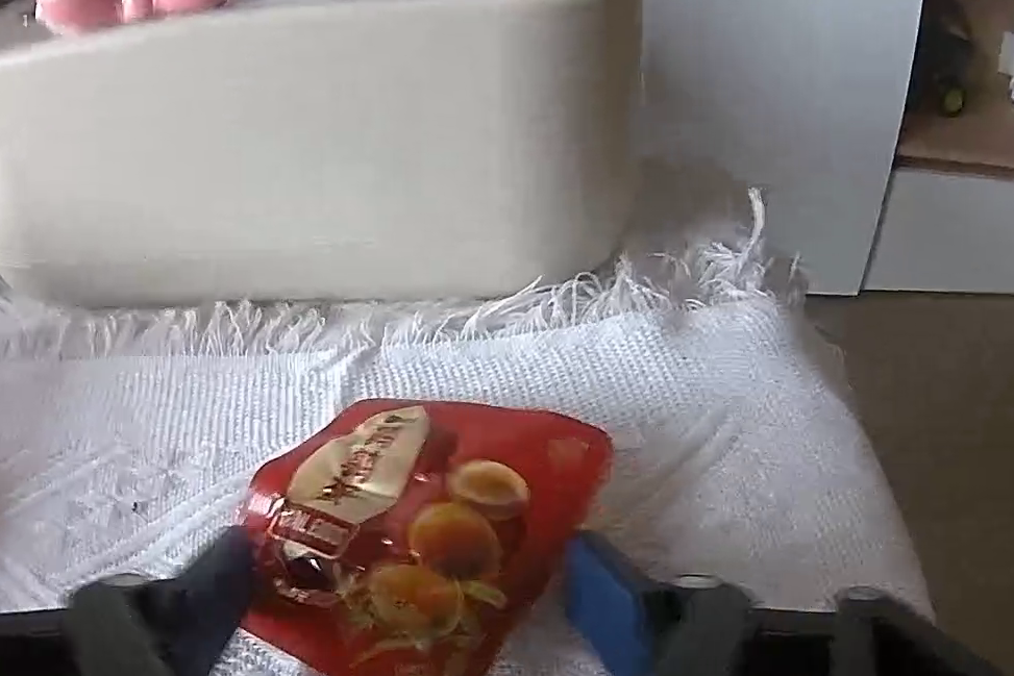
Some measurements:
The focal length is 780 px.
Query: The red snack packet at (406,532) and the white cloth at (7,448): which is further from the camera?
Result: The white cloth is farther.
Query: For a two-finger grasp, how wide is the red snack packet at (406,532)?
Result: Just about 0.056 m.
